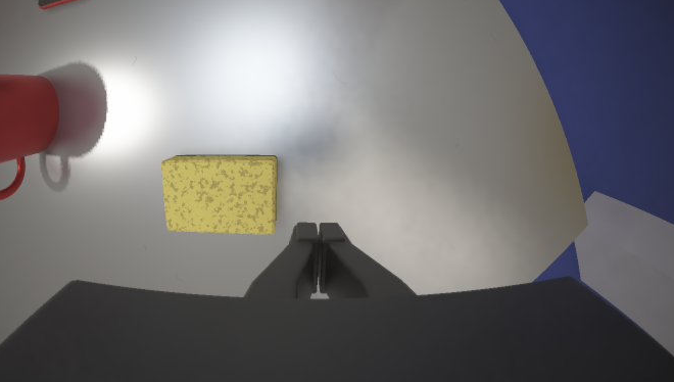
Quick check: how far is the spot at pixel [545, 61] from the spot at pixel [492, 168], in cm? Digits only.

113.4

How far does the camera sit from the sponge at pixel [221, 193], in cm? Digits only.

22.2

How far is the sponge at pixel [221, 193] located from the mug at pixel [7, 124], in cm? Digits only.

20.2

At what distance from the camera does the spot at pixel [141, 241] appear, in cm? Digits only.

25.4

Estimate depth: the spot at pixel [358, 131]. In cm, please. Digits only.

25.7

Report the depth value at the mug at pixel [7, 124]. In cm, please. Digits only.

14.0

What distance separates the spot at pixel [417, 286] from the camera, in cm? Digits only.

30.5

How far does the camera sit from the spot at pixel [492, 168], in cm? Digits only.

28.3

